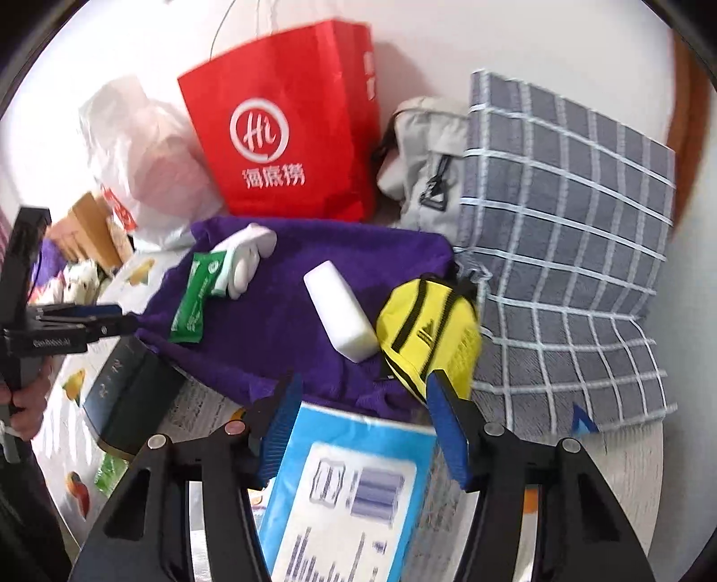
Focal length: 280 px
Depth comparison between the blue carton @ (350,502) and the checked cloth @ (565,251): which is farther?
the checked cloth
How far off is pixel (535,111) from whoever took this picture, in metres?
about 0.160 metres
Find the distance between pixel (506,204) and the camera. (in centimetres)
about 19.7 centimetres
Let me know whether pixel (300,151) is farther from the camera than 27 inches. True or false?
false
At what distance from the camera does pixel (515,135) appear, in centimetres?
about 17.1 centimetres
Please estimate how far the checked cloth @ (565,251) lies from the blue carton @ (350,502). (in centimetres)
about 26.4 centimetres
